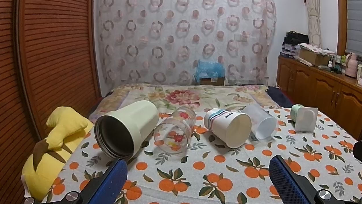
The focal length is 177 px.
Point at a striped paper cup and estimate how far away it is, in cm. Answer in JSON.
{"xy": [229, 127], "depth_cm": 31.8}
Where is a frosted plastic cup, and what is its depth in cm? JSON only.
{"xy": [261, 124], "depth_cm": 35.4}
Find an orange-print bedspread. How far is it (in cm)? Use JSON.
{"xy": [199, 200], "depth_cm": 22.7}
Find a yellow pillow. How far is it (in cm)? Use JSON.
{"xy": [52, 146], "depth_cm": 39.7}
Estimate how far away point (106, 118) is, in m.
0.28
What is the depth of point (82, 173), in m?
0.25
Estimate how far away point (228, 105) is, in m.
1.23
